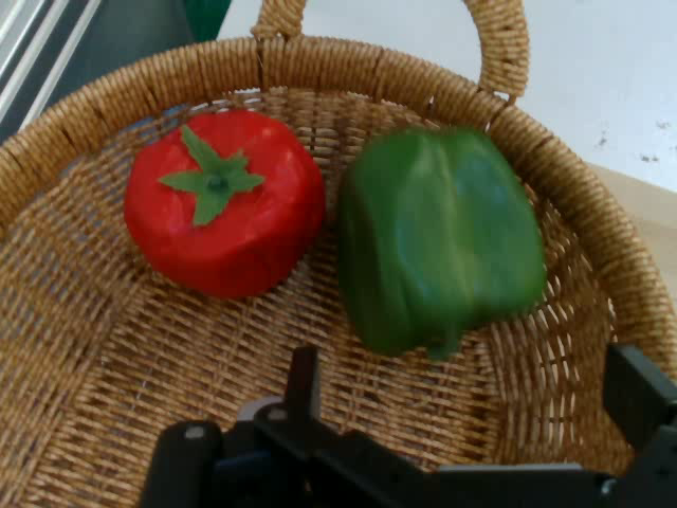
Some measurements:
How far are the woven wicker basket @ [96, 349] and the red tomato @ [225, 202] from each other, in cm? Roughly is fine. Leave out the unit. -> 10
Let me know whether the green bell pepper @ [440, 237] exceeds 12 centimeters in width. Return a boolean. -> false
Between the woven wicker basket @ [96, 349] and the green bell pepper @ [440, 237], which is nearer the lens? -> green bell pepper
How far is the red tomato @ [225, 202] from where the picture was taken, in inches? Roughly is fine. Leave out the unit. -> 9
